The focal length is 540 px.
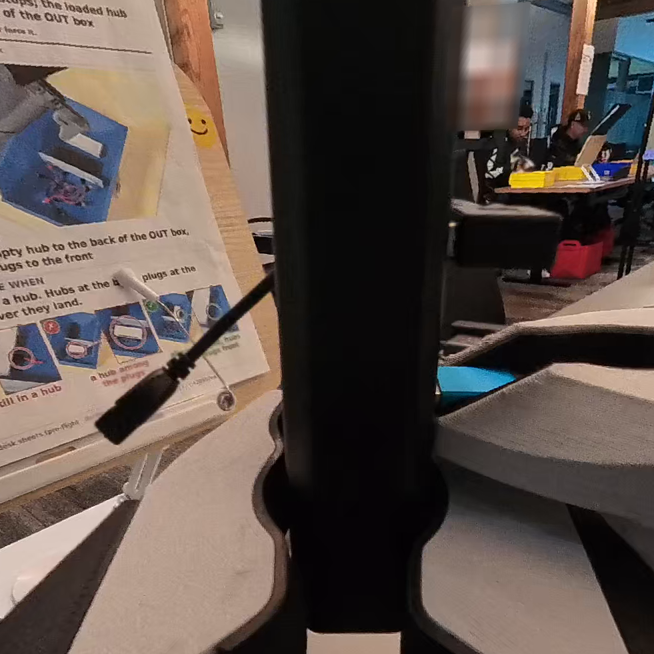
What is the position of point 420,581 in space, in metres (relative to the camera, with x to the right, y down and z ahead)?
(0.014, 0.037, 0.070)

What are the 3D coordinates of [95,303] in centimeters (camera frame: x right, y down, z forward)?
(-12.6, -0.6, 31.4)

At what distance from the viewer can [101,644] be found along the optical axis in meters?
0.064

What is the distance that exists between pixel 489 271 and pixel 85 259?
1.092m

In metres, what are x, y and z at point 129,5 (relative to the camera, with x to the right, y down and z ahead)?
(-0.110, -0.173, 0.363)

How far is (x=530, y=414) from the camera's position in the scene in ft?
0.258

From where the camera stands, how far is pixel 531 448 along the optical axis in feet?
0.249

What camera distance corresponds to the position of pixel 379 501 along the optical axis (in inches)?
3.23

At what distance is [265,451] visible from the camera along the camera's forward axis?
10.2 centimetres

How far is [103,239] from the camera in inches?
12.91

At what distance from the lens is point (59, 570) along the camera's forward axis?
0.076 m

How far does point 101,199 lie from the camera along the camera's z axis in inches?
13.02

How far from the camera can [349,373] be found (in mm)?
77
